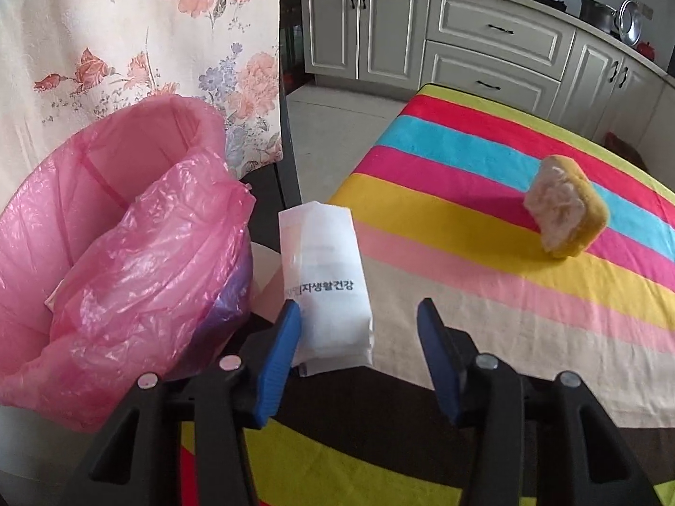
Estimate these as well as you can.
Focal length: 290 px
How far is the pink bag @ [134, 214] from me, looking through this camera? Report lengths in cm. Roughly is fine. ~7 cm
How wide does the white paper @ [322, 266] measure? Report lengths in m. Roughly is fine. ~0.04 m
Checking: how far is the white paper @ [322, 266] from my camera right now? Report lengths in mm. ~139 mm
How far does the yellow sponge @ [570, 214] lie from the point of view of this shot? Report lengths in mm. ~151 mm
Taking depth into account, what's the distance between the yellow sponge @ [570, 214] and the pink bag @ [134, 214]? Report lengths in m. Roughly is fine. ~0.22 m
